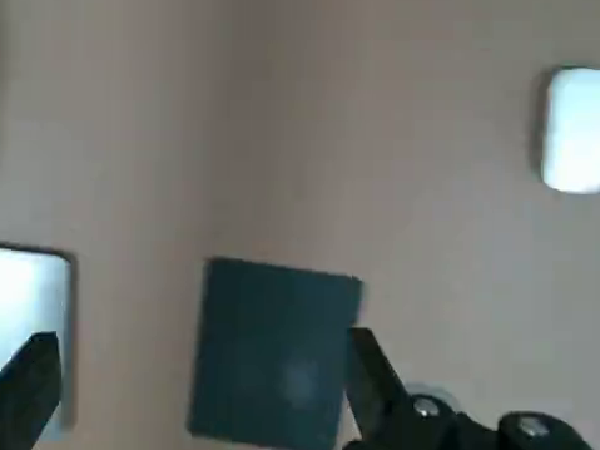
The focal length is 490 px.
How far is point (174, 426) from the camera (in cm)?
53.3
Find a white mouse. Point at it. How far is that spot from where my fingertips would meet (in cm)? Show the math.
Where the fingertips would meet: pixel (206, 332), depth ≈ 15.6 cm
White mouse: pixel (586, 129), depth ≈ 43.4 cm
Forward = object depth - fingertip depth = 43.4 - 15.6 = 27.8 cm
Right of the fingertips ≈ 32.7 cm
Down from the fingertips ≈ -8.4 cm
Straight-line distance = √(forward² + right² + down²) = √(27.8² + 32.7² + (-8.4)²) = 43.7 cm
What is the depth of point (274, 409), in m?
0.518
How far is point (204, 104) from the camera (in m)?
0.481
